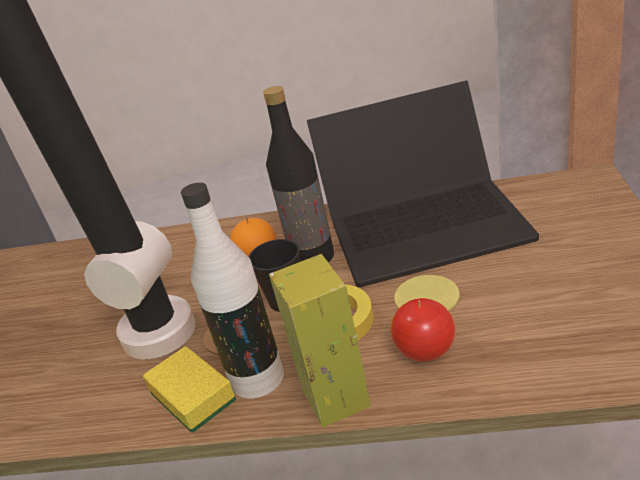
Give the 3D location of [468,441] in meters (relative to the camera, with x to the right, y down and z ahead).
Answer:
(0.370, 0.502, 1.626)

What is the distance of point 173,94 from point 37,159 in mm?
700

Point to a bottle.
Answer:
(231, 302)

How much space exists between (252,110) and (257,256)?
2253 millimetres

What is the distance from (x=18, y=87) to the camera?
76.7cm

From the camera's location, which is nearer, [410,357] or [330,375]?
[330,375]

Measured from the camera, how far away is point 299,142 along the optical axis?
98.8 cm

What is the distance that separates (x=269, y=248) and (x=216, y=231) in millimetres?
262

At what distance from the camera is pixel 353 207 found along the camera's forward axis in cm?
118.0

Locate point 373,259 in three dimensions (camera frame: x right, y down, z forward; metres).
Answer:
(0.086, 0.032, 1.055)

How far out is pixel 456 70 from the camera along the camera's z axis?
3291 millimetres

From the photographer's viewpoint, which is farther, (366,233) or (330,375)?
(366,233)

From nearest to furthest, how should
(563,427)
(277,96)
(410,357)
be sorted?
(410,357) < (277,96) < (563,427)

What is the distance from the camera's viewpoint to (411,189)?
3.886ft

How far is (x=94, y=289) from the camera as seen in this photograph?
921 mm

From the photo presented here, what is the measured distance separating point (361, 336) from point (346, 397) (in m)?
0.144

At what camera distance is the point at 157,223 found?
2.855 metres

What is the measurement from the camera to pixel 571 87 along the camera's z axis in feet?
6.118
